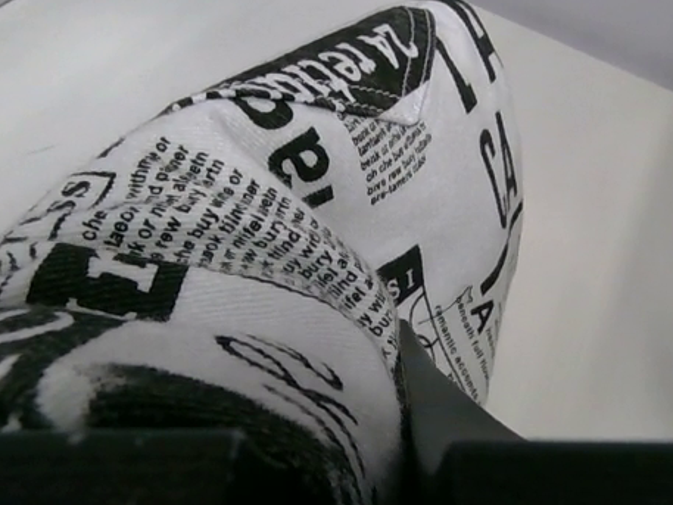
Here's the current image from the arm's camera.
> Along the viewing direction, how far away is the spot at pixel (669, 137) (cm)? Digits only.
43.3
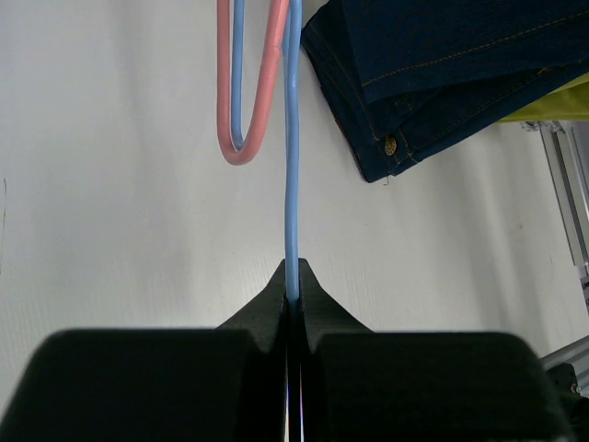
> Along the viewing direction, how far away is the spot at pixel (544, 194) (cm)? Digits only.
61.5
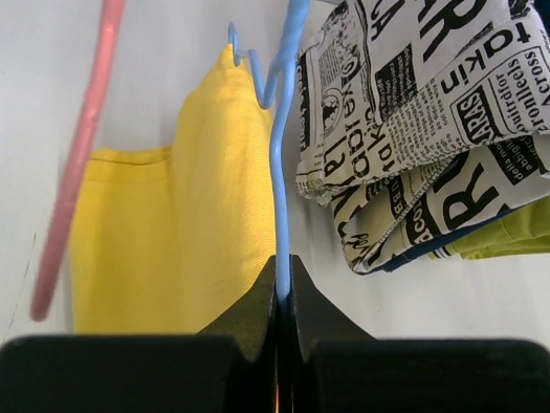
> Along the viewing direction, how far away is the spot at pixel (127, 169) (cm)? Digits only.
40.9
